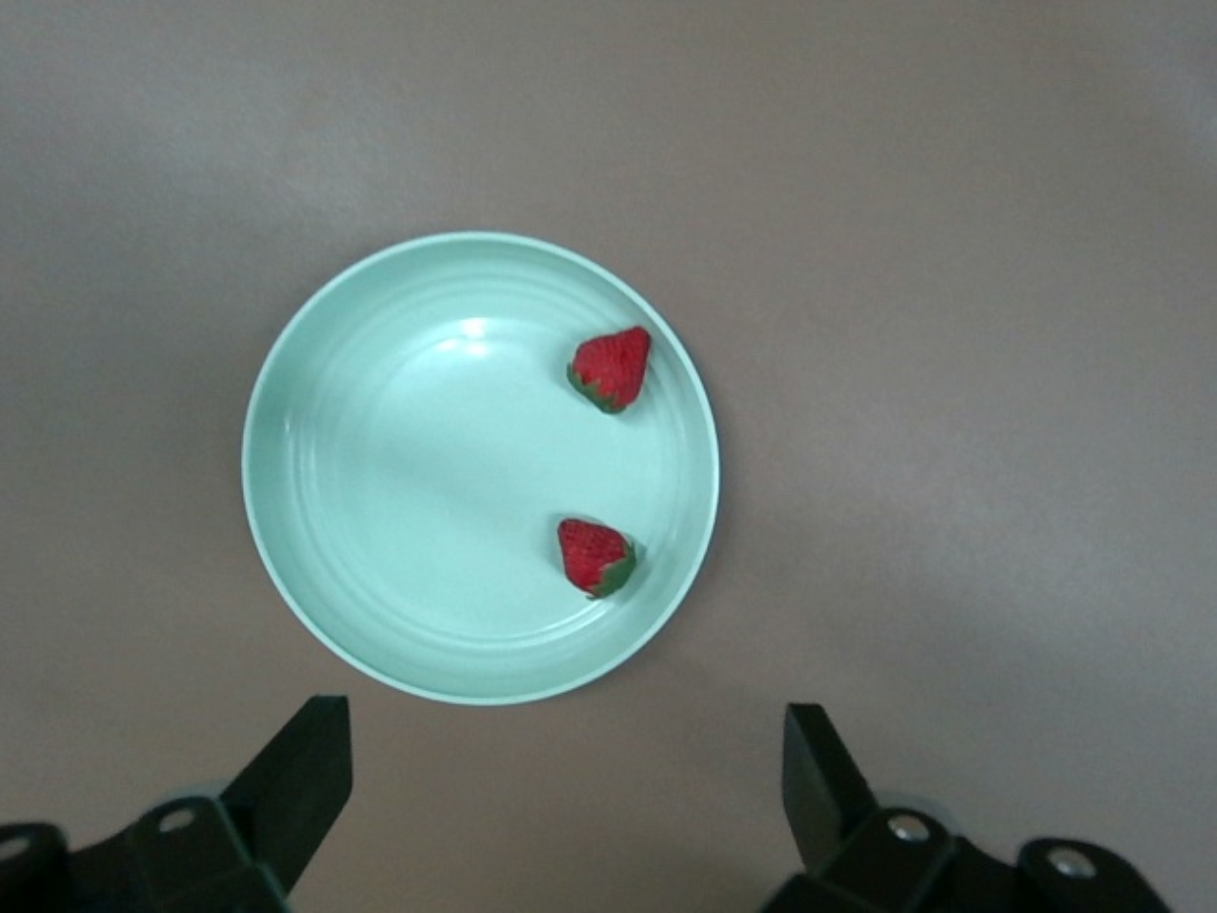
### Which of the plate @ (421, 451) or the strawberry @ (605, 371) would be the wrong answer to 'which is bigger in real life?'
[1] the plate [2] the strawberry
2

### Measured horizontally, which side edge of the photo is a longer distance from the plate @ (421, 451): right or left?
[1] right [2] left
1

